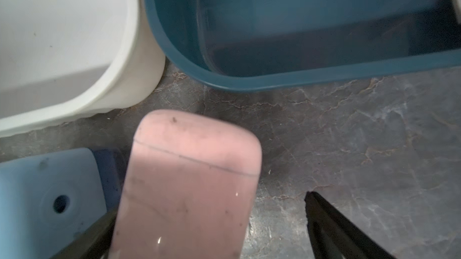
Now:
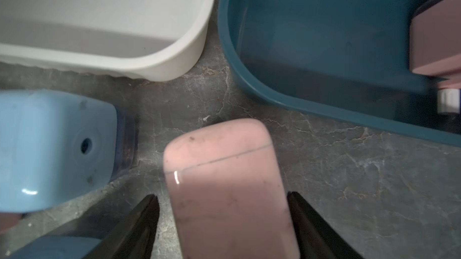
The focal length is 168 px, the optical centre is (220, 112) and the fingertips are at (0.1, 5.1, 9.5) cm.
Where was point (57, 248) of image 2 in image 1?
out of view
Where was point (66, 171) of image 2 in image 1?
[41, 240]
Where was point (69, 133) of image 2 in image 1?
[32, 201]
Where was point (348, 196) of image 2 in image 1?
[372, 157]
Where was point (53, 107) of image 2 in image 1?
[5, 180]
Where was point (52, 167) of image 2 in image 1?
[21, 242]
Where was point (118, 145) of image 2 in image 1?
[108, 185]
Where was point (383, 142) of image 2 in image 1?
[399, 82]
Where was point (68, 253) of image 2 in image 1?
out of view
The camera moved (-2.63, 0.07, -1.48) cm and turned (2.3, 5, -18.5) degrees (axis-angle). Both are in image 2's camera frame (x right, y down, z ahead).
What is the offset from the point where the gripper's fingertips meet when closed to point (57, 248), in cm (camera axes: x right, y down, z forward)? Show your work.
Match in image 1: out of view, so can't triangulate
Depth by eye ≈ 9.9 cm
Right of the camera ≈ -9.6 cm
Down from the camera ≈ 7.5 cm
Offset = (right, down, depth) - fingertips = (-9.6, 7.5, 9.9) - (0.1, 5.1, 9.5) = (-9.7, 2.4, 0.4) cm
Is that point where the fingertips would close? no
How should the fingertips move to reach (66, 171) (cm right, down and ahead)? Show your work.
Match in image 1: (41, 240)
Lens distortion: small
With the camera's turn undone = (41, 240) rotated by (-2.3, -5, 18.5) degrees = (-38, 191)
Shift in x = -38 - 66 = -104 px
Pixels from centre = -38 - 220 = -258 px
Depth = (focal length * move right - pixels from centre * move ahead) / shift = (168 * (-2.63) - (-258) * (-1.48)) / (-104) = (-441.84 - 381.84) / (-104) = -823.68 / (-104) = 7.9 cm
Right of the camera ≈ -7.3 cm
Down from the camera ≈ 2.6 cm
Offset = (right, down, depth) - fingertips = (-7.3, 2.6, 7.9) - (0.1, 5.1, 9.5) = (-7.4, -2.5, -1.6) cm
Is that point where the fingertips would close? no
